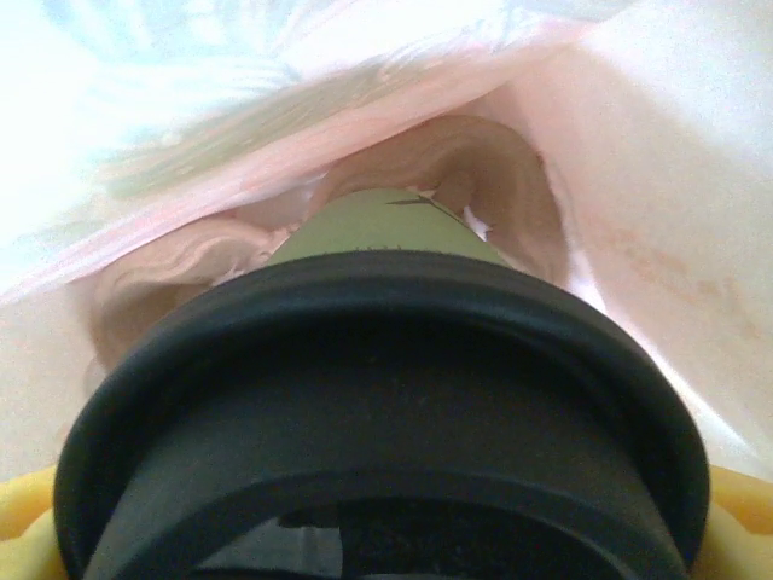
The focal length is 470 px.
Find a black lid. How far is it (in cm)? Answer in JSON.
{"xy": [358, 381], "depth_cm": 5.2}
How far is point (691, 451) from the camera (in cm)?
6.2
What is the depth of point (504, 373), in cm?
5.6
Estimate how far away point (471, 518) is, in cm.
4.9
